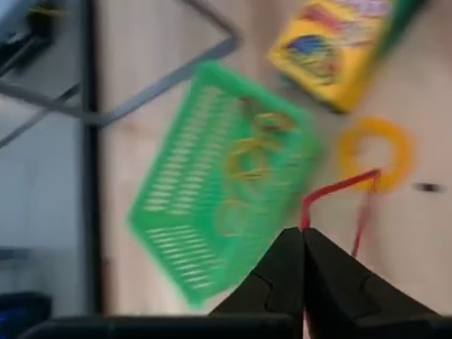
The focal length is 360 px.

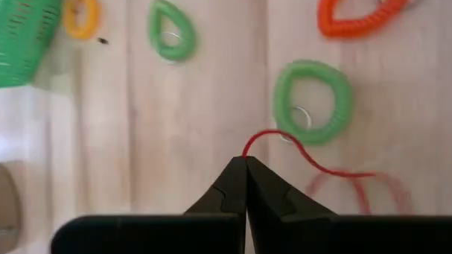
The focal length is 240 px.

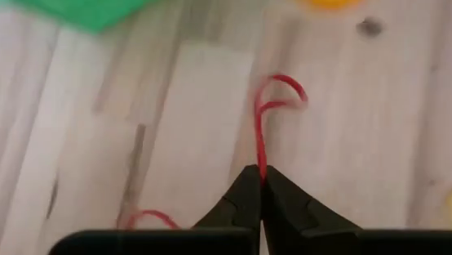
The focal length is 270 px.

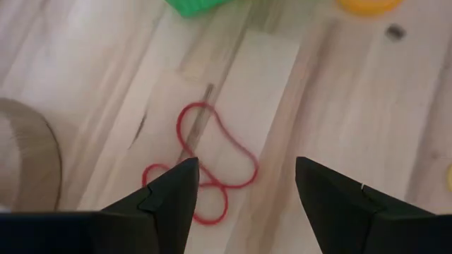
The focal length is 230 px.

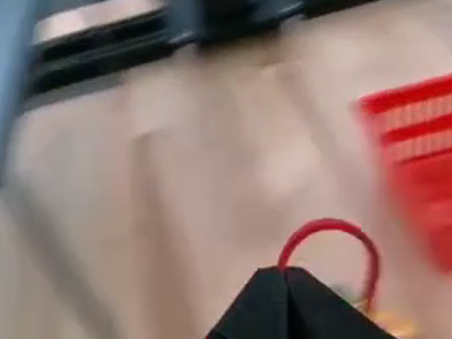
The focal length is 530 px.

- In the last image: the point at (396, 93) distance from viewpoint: 12.9 in
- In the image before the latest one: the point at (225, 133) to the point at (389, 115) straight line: 4.3 in
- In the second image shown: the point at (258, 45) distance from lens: 6.8 in
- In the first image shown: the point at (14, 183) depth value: 108.5 in
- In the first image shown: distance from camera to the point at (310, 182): 10.6 in
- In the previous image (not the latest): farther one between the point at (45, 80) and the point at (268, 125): The point at (45, 80)
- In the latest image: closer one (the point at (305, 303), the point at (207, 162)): The point at (305, 303)
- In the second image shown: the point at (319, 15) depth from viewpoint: 6.0 in
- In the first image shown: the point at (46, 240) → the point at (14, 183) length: 27.2 in
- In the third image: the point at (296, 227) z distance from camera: 2.3 in
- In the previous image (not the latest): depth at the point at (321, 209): 3.3 in
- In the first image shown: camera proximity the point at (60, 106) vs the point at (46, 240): The point at (60, 106)
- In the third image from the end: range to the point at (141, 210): 5.6 in
